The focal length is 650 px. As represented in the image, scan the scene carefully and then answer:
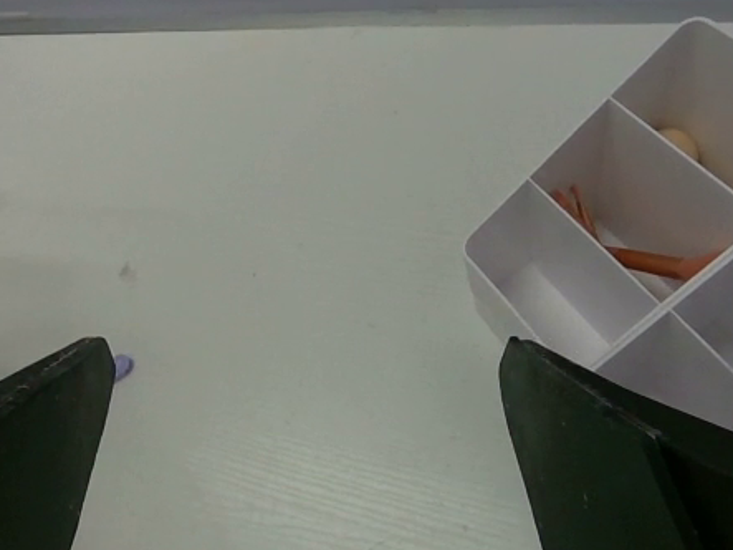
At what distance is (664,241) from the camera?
1.207 feet

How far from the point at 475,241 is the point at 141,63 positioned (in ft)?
1.345

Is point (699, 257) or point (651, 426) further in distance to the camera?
point (699, 257)

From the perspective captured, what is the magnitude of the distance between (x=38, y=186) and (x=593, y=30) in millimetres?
478

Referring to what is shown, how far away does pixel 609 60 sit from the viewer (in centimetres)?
48.5

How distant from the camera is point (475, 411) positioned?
1.277ft

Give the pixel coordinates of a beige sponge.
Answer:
(679, 143)

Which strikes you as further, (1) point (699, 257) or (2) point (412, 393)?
(2) point (412, 393)

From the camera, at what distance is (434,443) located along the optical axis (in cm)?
38.5

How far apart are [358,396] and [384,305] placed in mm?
63

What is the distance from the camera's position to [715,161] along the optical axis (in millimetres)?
367

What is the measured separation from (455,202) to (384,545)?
0.225 meters

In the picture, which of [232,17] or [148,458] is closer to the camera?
[148,458]

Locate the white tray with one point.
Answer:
[507, 289]

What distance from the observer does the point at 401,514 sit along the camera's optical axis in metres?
0.371

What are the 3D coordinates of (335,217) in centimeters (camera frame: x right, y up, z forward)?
(-2.3, 4.2, 47.3)

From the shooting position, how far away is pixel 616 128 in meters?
0.342

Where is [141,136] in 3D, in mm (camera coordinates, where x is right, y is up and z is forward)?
(-199, 122, 557)

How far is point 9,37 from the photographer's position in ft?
2.219
